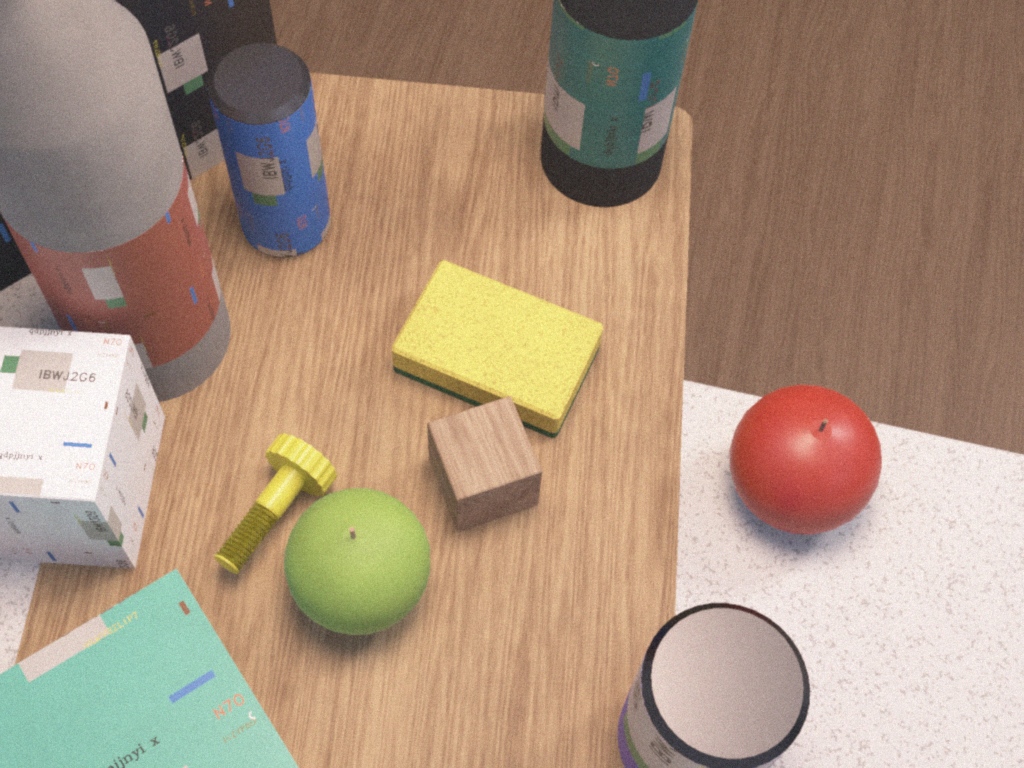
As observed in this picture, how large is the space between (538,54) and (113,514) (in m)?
1.23

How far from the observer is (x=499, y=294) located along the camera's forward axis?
78.2cm

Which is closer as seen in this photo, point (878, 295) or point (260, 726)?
point (260, 726)

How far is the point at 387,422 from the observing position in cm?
77.4

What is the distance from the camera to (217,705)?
2.214 ft

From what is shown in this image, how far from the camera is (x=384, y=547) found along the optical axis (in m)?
0.67

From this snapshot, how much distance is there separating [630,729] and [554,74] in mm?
357

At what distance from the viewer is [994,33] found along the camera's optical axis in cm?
182.4

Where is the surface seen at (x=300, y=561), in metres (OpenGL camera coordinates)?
(-0.103, -0.086, -0.674)

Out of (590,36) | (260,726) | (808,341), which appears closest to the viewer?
(260,726)

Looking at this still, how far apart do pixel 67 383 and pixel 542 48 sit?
121.9 cm

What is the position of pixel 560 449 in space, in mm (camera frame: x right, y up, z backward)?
(27, -36, -770)

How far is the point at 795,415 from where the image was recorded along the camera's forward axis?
0.71 m

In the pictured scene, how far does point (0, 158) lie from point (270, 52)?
0.608ft

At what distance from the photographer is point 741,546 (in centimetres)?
74.8

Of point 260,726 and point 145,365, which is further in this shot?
point 145,365

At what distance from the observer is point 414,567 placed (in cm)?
67.9
